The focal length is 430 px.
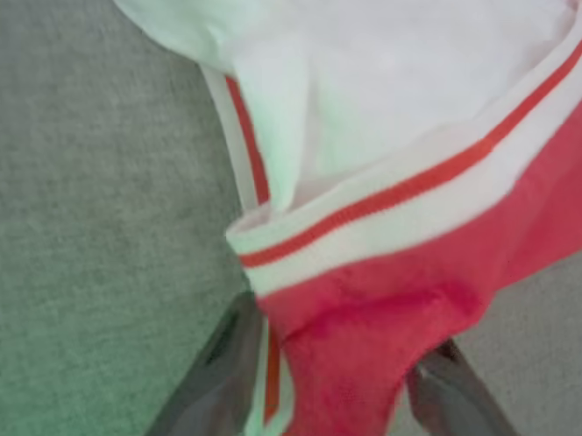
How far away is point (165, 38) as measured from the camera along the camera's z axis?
103 millimetres

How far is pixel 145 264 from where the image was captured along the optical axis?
9.8cm

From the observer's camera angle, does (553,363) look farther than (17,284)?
Yes

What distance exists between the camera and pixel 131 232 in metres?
0.10

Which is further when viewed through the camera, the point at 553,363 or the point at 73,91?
the point at 553,363

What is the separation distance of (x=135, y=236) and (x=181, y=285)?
15 millimetres

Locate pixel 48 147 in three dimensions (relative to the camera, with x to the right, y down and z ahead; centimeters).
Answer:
(-5.0, -1.5, 9.5)

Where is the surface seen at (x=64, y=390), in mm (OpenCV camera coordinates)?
(-47, 36, 92)

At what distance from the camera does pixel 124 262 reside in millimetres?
97

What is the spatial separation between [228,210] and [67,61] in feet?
0.15

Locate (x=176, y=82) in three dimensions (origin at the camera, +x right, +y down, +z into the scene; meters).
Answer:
(-0.026, -0.032, 0.104)

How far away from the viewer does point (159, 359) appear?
97 millimetres

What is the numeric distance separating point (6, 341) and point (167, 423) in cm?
4.3

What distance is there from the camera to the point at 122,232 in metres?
0.10

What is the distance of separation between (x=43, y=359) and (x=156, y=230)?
34mm

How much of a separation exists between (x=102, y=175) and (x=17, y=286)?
28 mm

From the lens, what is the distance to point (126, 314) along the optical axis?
96mm

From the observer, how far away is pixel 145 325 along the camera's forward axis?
97mm

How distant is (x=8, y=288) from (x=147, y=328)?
28mm

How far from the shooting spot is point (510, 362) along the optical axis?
14.5 cm
